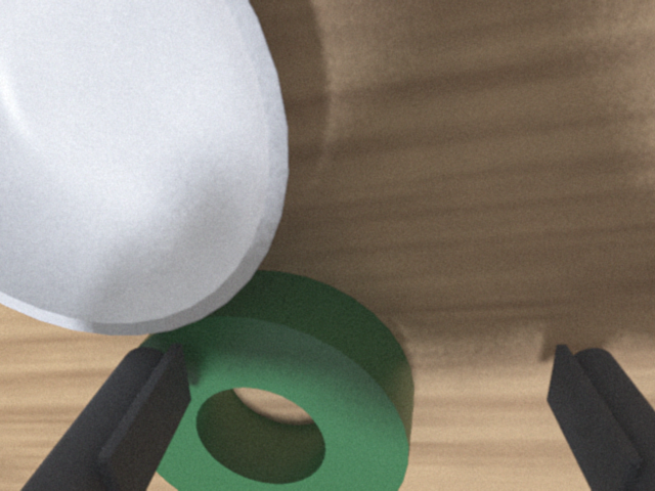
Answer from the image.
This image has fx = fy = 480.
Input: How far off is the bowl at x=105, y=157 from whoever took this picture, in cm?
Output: 10.7 centimeters from the camera.
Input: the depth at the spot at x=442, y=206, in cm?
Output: 9.8 centimeters, roughly.
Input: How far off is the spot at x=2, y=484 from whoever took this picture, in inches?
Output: Roughly 7.4 inches from the viewpoint.
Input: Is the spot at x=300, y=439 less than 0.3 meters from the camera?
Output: yes
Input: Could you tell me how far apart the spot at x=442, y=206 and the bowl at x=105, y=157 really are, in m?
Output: They're about 0.072 meters apart.
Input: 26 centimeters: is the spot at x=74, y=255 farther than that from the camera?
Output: no
